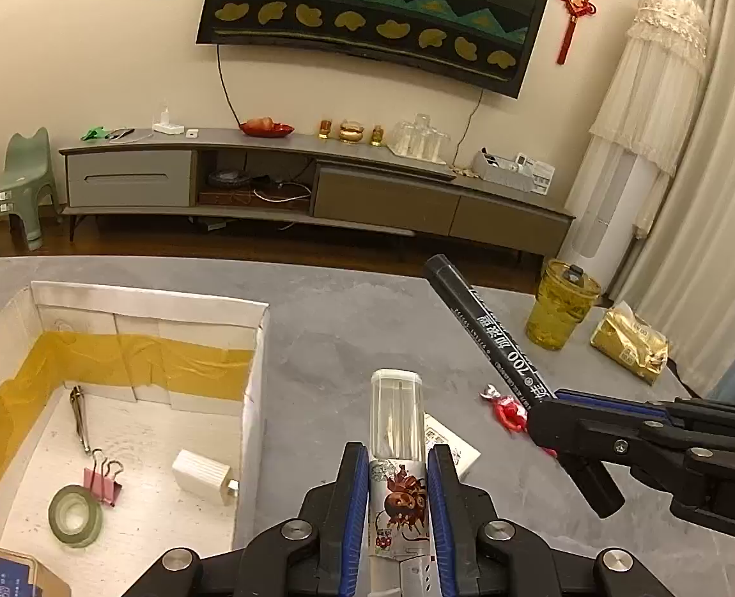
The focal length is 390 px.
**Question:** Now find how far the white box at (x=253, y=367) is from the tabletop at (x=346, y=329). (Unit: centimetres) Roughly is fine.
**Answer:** ~26 cm.

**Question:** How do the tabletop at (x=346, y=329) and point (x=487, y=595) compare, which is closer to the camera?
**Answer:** Point (x=487, y=595).

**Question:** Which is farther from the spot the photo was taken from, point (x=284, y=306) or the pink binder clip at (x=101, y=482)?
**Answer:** Point (x=284, y=306).

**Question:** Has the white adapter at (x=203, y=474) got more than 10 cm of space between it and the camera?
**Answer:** Yes.

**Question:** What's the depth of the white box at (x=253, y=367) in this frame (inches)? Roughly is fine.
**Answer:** ~9 in.

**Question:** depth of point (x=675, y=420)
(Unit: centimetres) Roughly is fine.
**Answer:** ~11 cm.

